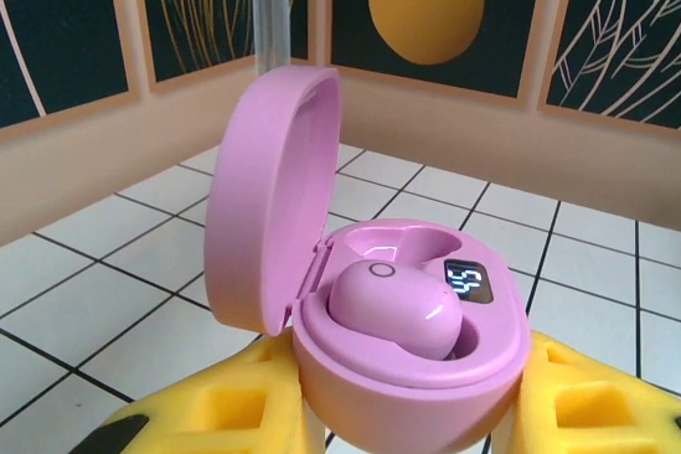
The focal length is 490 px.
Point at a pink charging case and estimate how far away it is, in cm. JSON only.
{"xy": [398, 405], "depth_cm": 6.5}
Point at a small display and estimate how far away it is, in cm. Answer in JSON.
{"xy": [467, 275], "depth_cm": 9.3}
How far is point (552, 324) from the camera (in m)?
0.456
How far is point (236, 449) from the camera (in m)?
0.056
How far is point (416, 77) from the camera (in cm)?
76.2
